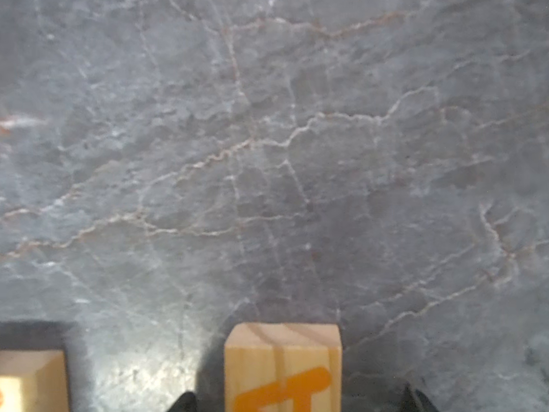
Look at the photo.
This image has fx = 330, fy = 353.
Looking through the camera, the block at <282, 394> is about 78 mm away.
Looking through the camera, pixel <58, 33> is about 95 mm away.
Looking through the camera, pixel <98, 203> is about 96 mm away.
Looking through the camera, pixel <50, 167> is about 97 mm away.
Looking through the camera, pixel <205, 217> is about 94 mm away.
